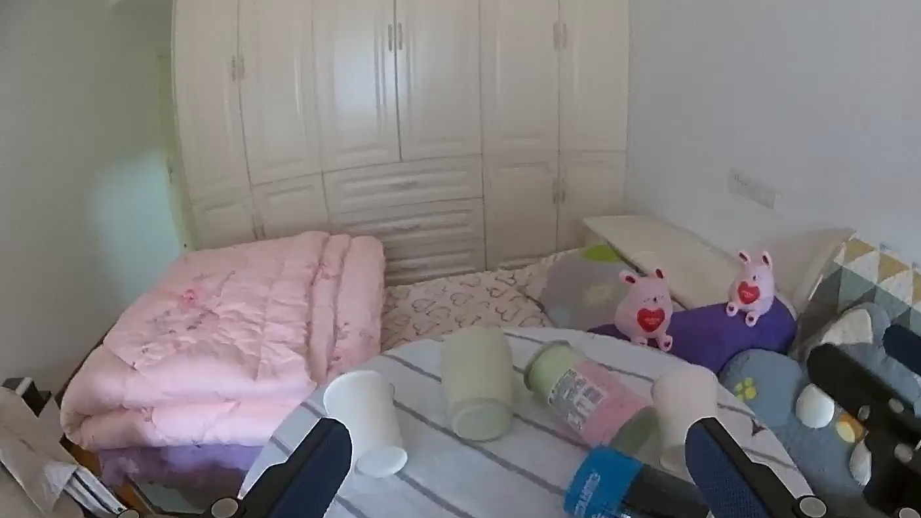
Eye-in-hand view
Q: Hauling the pink-and-green canister over to the white paper cup at (364, 421), which side of the pink-and-green canister is the trailing side, left or right?
1) right 2) left
A: 1) right
Q: Suppose a caption reads 'the pink-and-green canister appears on the right side of the white paper cup at (364, 421)'. Is the caption correct?
1) no 2) yes
A: 2) yes
